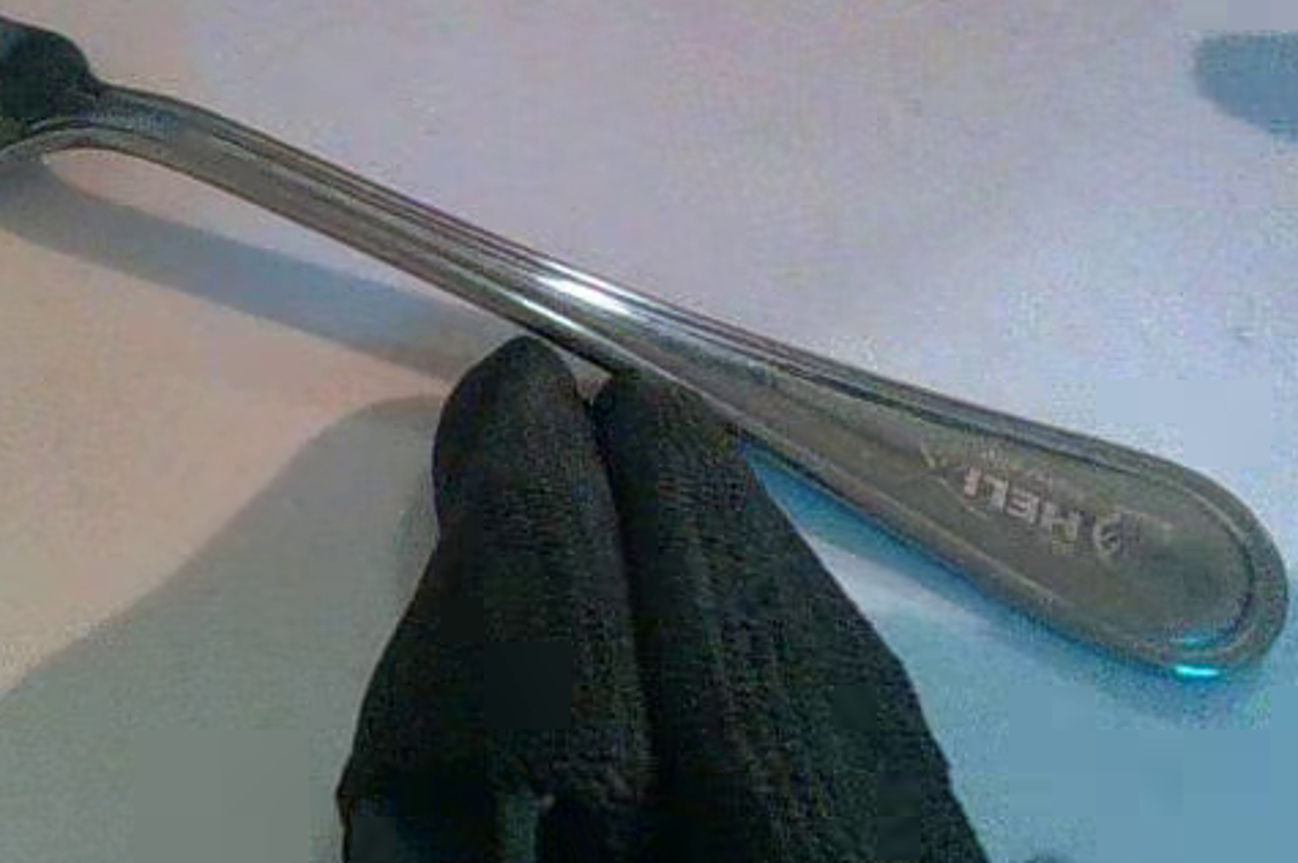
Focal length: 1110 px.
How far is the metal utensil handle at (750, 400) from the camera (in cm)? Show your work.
Physical span ≈ 12.4 cm
Opposite edges: (92, 137), (1282, 613)
Apparent span = √((1282 - 92)² + (613 - 137)²) = 1282 px
Distance = focal length · physical span / apparent span = 1110 · 12.4 / 1282 = 10.7 cm
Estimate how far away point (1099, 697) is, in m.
0.10
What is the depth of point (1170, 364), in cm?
11.6
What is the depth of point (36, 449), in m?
0.10
